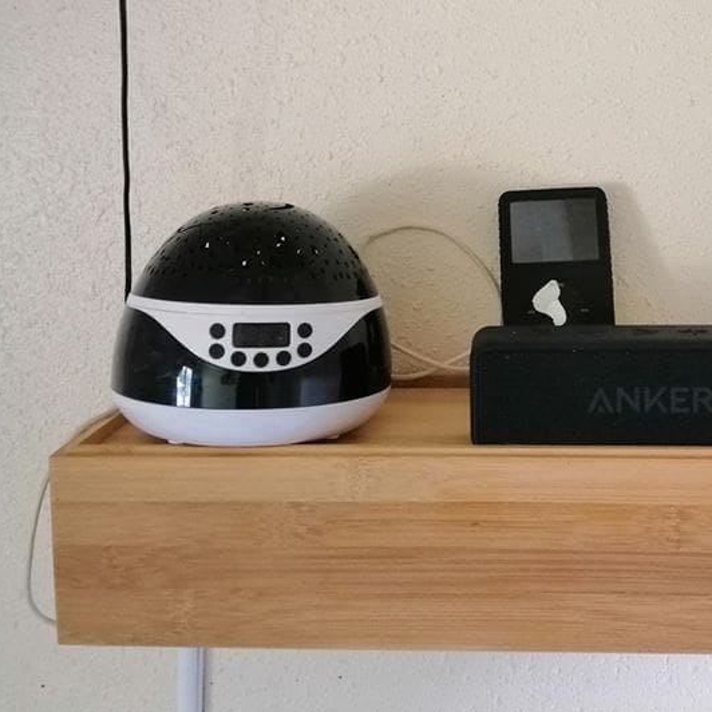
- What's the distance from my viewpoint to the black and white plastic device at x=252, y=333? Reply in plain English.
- It's roughly 584 millimeters from the lens.
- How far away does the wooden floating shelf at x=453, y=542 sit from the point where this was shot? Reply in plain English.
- Roughly 579 millimeters.
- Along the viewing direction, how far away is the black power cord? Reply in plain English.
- About 701 millimeters.
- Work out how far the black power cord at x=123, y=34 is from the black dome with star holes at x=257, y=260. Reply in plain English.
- approx 183 millimeters
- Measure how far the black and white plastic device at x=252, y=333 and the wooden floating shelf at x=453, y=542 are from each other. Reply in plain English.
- I get 130 millimeters.
